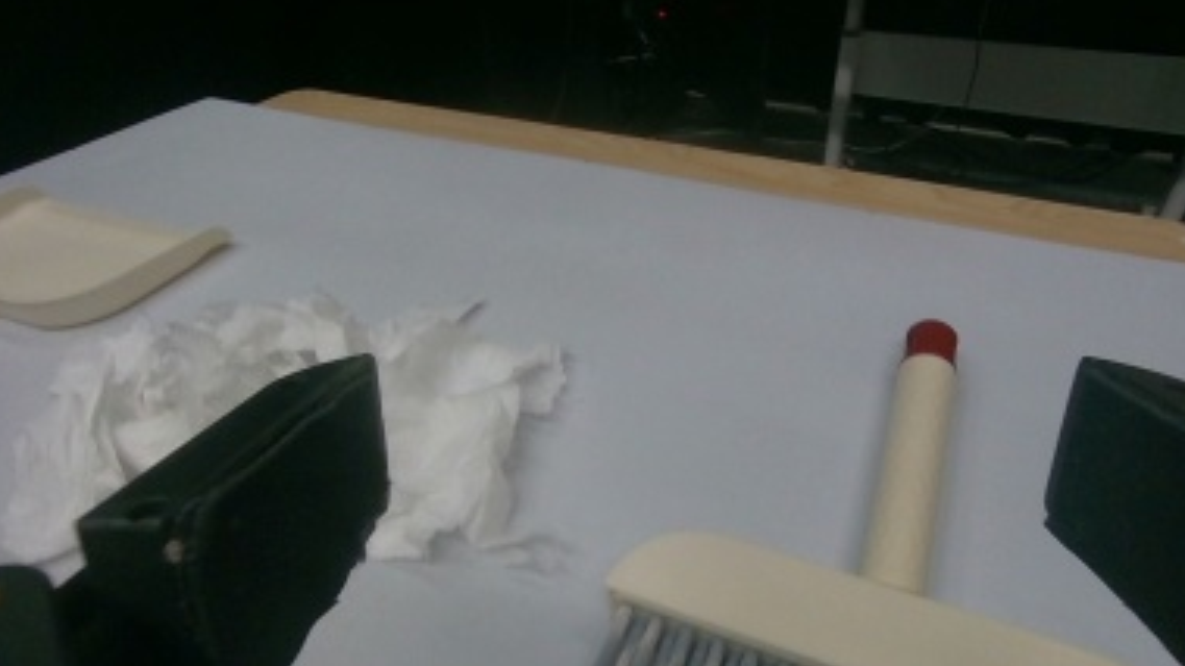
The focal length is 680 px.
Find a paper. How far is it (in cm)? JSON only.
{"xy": [148, 383], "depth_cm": 27.9}
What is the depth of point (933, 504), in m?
0.24
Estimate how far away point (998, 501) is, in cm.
24.8
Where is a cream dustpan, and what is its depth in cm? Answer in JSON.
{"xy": [79, 257], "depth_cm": 40.4}
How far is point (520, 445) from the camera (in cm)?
27.7
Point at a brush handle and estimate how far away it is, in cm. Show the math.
Pixel: (898, 542)
Endpoints: (886, 450), (942, 459)
Apparent size = sqrt((942 - 886)^2 + (459 - 450)^2) = 57 px
True size: about 2.0 cm
Distance = focal length * true size / apparent size = 680 * 2.0 / 57 = 23.9 cm
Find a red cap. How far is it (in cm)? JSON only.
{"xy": [930, 339], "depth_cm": 28.8}
